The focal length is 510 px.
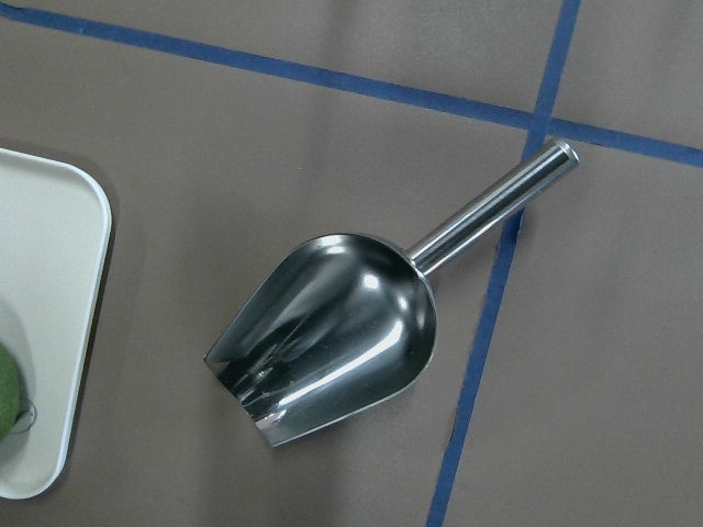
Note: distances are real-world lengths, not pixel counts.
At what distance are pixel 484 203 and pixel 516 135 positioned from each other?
6.9cm

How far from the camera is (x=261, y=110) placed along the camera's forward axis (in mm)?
309

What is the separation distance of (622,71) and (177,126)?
10.42 inches

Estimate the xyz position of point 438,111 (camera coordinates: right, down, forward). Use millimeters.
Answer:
(51, -89, 300)

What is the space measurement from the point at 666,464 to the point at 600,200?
0.164m

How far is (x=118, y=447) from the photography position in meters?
0.332

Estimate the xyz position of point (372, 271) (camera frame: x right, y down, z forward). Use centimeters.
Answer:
(1.1, 0.5, 27.3)

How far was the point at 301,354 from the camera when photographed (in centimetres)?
29.2

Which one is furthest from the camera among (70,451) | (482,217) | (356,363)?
(70,451)

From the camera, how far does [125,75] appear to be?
12.37 inches

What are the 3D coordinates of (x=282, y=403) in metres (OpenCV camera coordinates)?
(-0.041, 0.083, 0.299)

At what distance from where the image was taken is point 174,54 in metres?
0.311

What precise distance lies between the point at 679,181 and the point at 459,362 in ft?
0.540

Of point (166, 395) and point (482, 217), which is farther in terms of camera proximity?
point (166, 395)

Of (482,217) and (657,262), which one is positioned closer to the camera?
(482,217)

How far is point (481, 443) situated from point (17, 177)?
0.335m

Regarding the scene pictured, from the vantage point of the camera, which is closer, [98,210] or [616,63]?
[616,63]

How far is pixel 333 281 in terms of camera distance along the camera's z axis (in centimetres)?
27.8

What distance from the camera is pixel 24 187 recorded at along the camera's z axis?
32.1 cm

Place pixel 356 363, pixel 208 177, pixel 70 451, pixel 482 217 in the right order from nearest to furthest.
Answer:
pixel 482 217, pixel 356 363, pixel 208 177, pixel 70 451

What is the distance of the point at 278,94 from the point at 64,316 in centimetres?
19.5

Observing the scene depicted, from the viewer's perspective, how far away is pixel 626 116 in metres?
0.291

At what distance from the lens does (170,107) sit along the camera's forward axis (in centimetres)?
31.3
